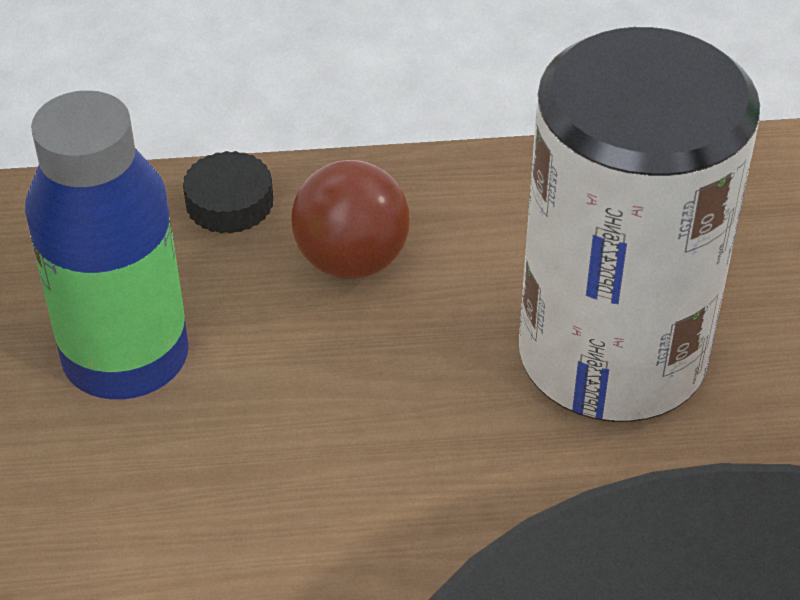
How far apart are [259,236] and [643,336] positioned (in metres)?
0.166

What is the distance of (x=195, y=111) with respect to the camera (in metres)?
1.709

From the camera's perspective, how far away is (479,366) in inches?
22.67

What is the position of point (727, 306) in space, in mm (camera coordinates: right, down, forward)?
(118, 2, 595)

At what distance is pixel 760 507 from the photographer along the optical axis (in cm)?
49.2

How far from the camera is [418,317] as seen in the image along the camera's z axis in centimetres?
59.2

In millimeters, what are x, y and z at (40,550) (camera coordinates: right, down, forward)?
(-114, 80, 525)

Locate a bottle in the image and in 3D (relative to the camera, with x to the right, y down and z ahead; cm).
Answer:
(104,249), at (-9.2, -1.6, 51.3)

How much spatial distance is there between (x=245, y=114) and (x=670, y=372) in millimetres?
1212

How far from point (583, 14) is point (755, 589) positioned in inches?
54.32

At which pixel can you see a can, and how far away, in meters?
(632, 219), 0.484 meters

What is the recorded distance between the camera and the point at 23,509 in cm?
53.5

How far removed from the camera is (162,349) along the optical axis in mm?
558

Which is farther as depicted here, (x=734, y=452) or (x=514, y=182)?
(x=514, y=182)

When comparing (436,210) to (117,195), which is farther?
(436,210)

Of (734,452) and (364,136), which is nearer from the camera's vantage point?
(734,452)

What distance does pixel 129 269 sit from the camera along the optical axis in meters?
0.523

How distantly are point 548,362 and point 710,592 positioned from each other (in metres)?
0.095

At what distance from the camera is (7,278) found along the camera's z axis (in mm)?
605
